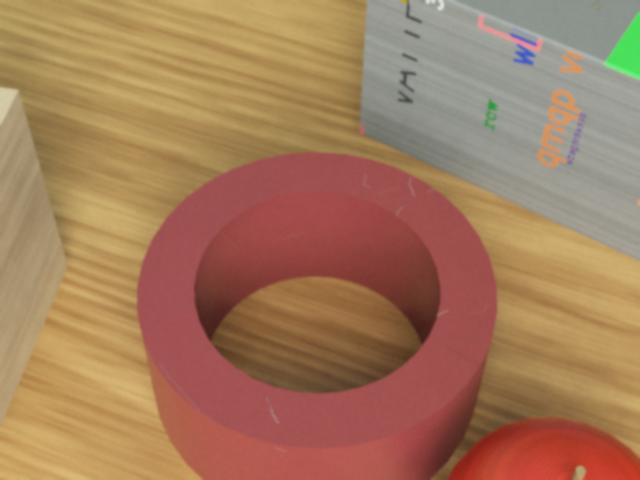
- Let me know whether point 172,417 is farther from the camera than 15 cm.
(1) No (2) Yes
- 2
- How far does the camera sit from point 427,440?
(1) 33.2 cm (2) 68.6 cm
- 1
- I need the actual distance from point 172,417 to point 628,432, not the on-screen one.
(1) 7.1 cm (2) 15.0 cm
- 2
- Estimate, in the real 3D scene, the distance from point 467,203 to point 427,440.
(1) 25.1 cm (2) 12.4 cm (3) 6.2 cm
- 2
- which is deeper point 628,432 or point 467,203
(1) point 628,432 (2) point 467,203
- 2
